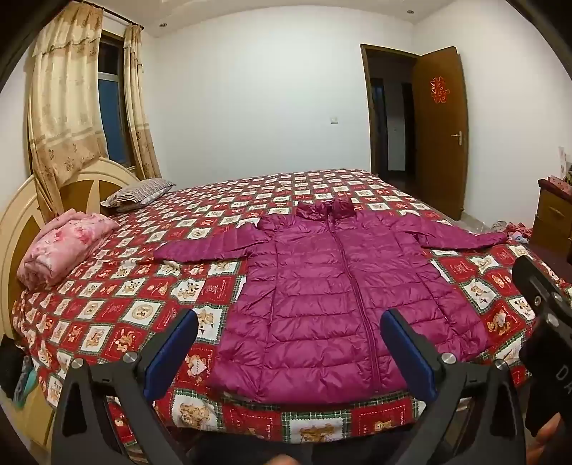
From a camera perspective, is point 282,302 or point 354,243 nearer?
point 282,302

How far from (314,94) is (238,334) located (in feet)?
7.874

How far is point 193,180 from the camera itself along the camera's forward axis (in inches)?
88.35

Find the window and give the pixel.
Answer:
(110,118)

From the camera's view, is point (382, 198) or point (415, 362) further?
point (382, 198)

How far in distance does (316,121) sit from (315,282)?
2194 millimetres

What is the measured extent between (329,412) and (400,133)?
448.0 cm

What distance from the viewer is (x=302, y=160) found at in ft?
7.360

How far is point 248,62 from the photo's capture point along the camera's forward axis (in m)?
1.716

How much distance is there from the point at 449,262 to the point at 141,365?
523 millimetres

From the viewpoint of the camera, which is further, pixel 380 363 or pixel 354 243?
pixel 354 243

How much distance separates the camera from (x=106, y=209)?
1.180 metres

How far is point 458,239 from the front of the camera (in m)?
0.456

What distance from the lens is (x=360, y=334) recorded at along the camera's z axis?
0.271 meters

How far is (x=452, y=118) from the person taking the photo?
1.514 meters

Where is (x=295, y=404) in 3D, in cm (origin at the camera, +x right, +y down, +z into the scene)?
(0.7, 19.0, 21.6)

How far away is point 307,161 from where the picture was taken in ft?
7.380

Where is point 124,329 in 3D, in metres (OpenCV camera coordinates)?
(-0.317, 0.161, 0.315)

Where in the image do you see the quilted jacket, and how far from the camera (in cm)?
(340, 286), 36.8 cm
